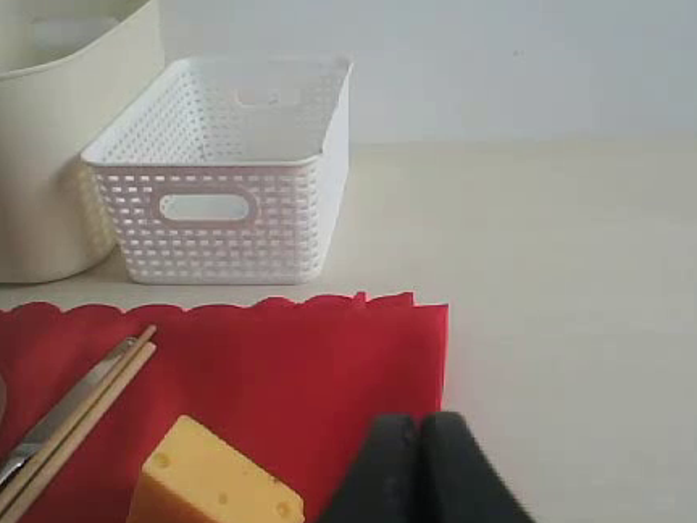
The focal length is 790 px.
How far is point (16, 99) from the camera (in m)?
0.454
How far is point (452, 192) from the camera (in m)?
0.624
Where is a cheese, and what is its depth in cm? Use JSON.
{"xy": [213, 491], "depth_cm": 32.7}
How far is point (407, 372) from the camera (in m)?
0.412
